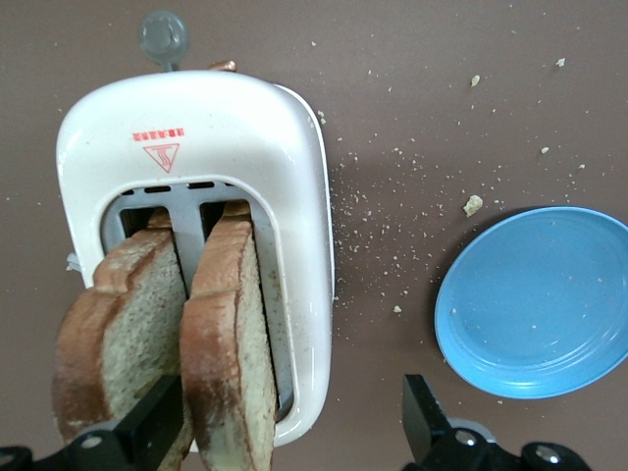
end effector approach offset of the blue plate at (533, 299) (cm): 20
fingertip-to-slice at (228, 377) lateral offset (cm; count right as positive): -2
the slice at (228, 377) depth (cm): 12
Gripper-view vertical move to the slice at (228, 377): up
side shift to align with the blue plate (cm; positive means right): 22
